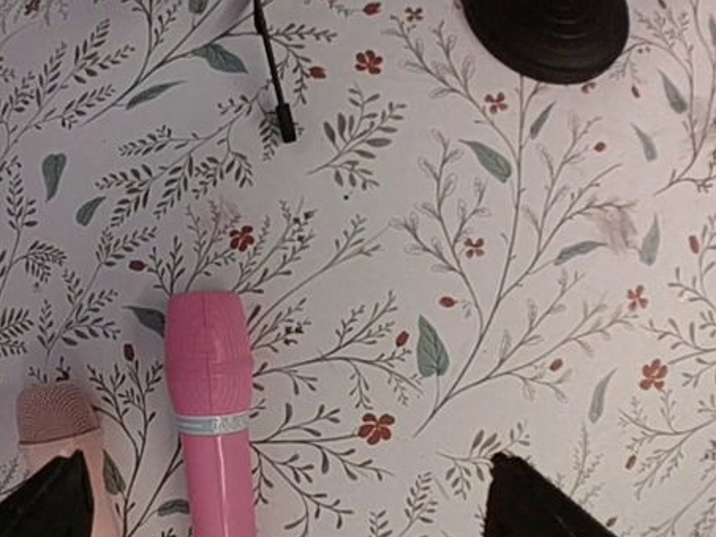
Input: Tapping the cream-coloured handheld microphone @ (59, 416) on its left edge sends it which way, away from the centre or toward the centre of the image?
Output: Toward the centre.
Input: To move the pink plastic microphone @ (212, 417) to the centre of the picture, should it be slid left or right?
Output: Right.
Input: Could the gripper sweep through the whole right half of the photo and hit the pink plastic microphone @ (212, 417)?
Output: No.
